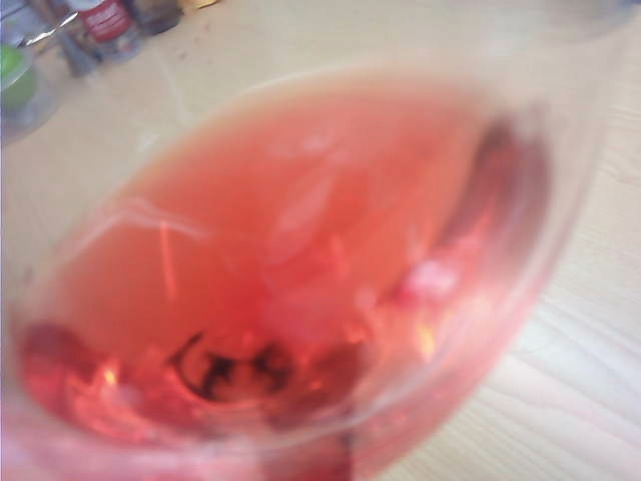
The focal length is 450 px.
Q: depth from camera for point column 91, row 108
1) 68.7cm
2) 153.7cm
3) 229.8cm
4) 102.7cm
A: 1
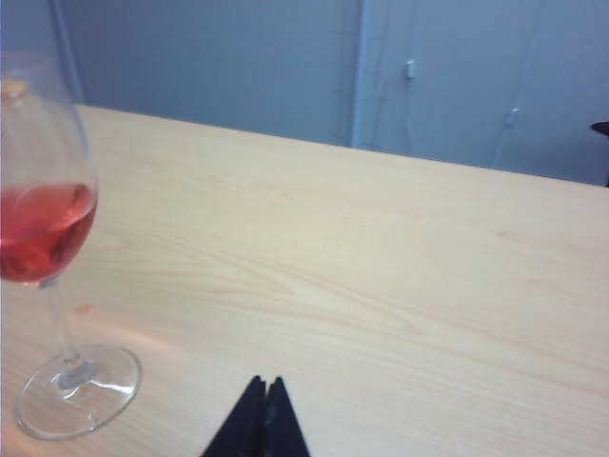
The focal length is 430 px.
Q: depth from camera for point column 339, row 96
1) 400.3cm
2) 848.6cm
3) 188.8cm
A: 3
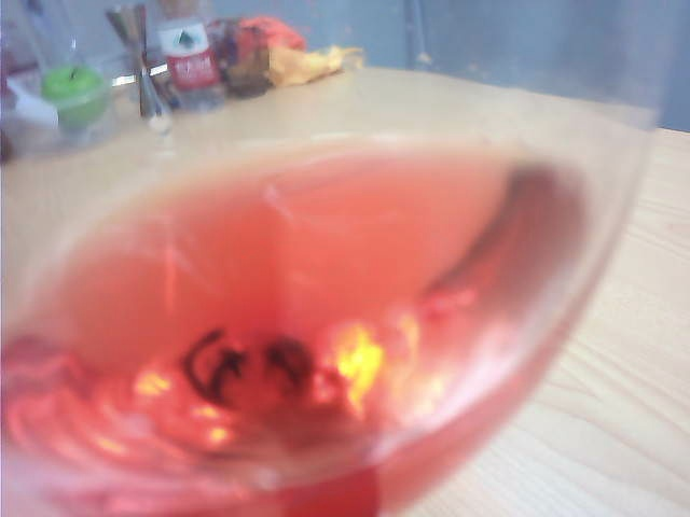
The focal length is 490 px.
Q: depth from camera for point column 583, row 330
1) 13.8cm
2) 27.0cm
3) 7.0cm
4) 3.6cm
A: 2
